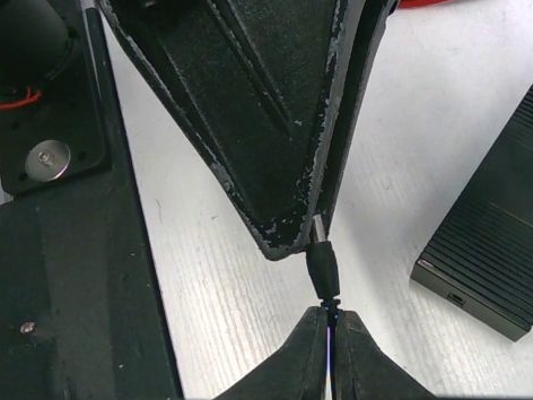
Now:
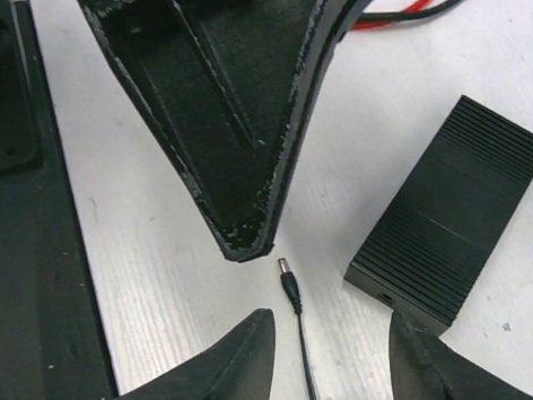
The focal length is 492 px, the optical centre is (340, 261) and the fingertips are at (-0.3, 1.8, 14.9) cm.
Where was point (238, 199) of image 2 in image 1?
[276, 190]
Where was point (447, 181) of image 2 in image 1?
[525, 168]
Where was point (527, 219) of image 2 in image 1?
out of view
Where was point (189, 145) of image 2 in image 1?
[218, 131]
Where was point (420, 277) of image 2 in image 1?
[494, 276]
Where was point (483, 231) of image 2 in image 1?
out of view
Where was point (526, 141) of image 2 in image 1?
out of view
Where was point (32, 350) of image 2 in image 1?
[103, 350]
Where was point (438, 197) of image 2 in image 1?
[514, 186]
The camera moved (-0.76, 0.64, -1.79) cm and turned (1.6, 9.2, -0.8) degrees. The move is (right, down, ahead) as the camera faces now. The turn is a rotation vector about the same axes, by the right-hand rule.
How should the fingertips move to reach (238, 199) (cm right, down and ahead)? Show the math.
In image 1: (276, 190)
Lens distortion: small
Without the rotation = (276, 190) rotated by (-1.6, -9.2, 0.8) degrees = (195, 200)
Shift in x = 195 - 238 = -43 px
Pixels from centre = 195 - 340 = -145 px
Depth = (focal length * move right - pixels from centre * move ahead) / shift = (492 * (-0.76) - (-145) * (-1.79)) / (-43) = (-373.92 - 259.55) / (-43) = -633.47 / (-43) = 14.7 cm
Right of the camera = (x - centre x) * depth / focal length = (238 - 340) * 14.7 / 492 = -3.0 cm
Down from the camera = (y - centre y) * depth / focal length = (199 - 261) * 14.7 / 492 = -1.9 cm
Offset = (right, down, depth) - fingertips = (-3.0, -1.9, 14.7) - (-0.3, 1.8, 14.9) = (-2.7, -3.7, -0.2) cm
Would the fingertips close on that exact spot? no
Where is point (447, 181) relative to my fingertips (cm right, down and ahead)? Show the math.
In image 1: (525, 168)
Lens distortion: small
Without the rotation = (525, 168) rotated by (-1.6, -9.2, 0.8) degrees = (440, 188)
Shift in x = 440 - 447 = -7 px, too small to triangulate
Depth by eye ~ 29.3 cm
Right of the camera = (x - centre x) * depth / focal length = (447 - 340) * 29.3 / 492 = 6.4 cm
Down from the camera = (y - centre y) * depth / focal length = (181 - 261) * 29.3 / 492 = -4.8 cm
Offset = (right, down, depth) - fingertips = (6.4, -4.8, 29.3) - (-0.3, 1.8, 14.9) = (6.7, -6.6, 14.4) cm
Would the fingertips close on that exact spot? no
